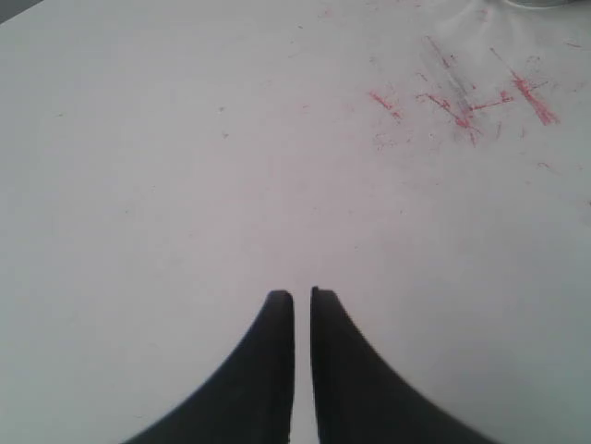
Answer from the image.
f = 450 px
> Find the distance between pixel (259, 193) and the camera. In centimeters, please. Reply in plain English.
Estimated at 35.5 centimeters.
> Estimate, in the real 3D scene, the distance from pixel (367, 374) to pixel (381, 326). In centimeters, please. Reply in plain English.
They're about 21.7 centimeters apart.
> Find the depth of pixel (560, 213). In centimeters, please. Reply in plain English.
I'd estimate 29.4 centimeters.
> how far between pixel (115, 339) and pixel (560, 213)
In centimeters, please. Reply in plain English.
I get 30.9 centimeters.
